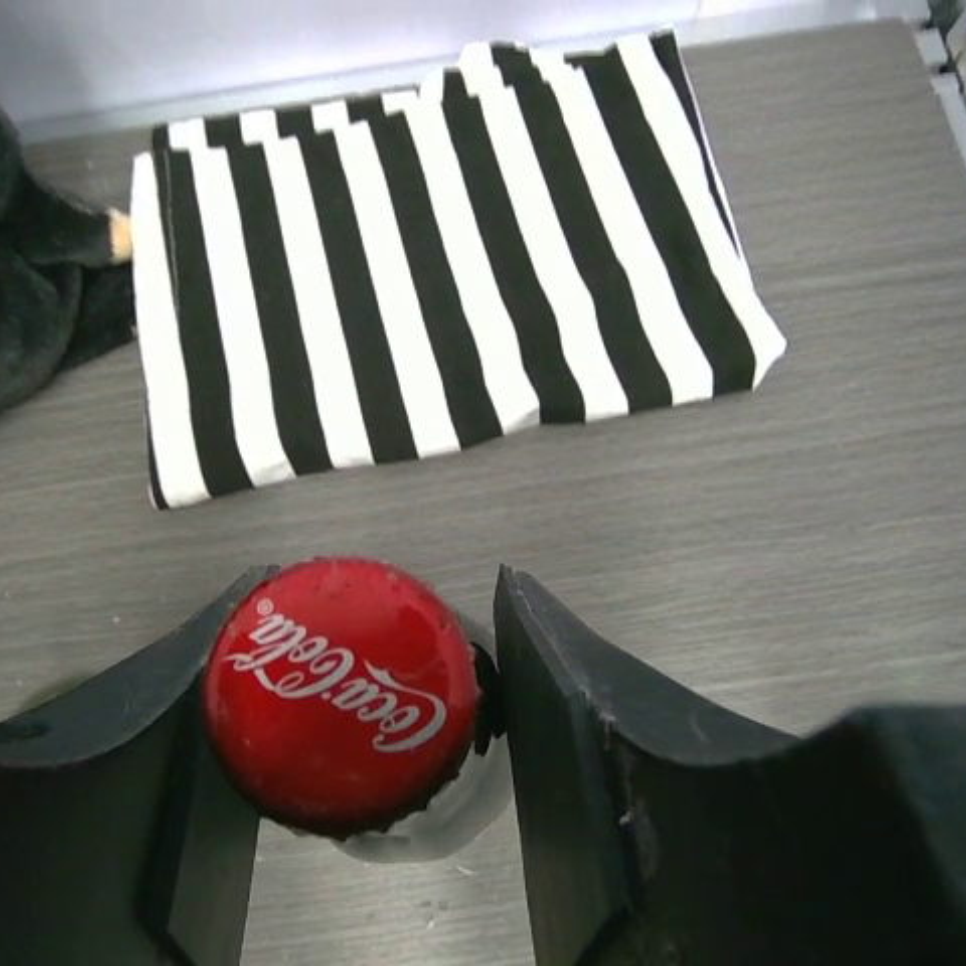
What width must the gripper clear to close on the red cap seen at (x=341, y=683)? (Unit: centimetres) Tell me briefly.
Probably around 3.0 centimetres.
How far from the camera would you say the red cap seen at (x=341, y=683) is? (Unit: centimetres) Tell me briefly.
Its depth is about 8.4 centimetres.
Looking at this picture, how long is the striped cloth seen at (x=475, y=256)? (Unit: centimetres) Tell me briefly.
Around 28.0 centimetres, longest side.
